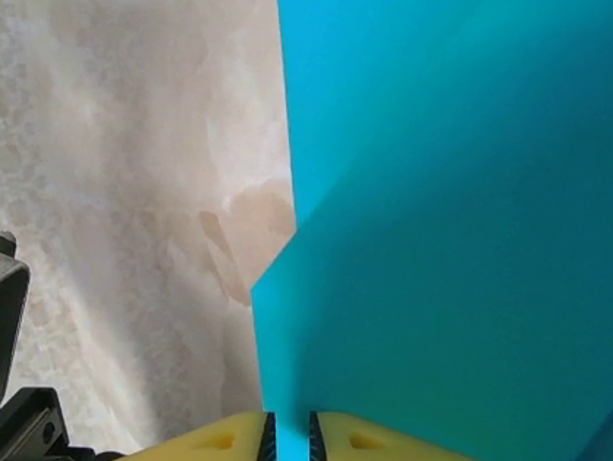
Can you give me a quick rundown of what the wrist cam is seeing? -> A flat, plain blue-teal surface with a notched edge fills the right side, next to a beige, mottled stone-like surface on the left. Two yellow gripper fingers with dark tips come in from the bottom, and some black hardware shows at the lower left.
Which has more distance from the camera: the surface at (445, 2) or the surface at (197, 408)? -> The surface at (197, 408)
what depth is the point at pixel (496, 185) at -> 2.6 inches
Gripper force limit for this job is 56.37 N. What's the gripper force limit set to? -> 56.37 N
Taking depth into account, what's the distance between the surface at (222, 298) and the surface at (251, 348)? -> 0.6 inches
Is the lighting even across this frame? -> No, soft shadows darken parts of the scene while other areas are brighter.
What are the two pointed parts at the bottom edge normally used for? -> They look like gripper fingers, used for grasping and holding objects.
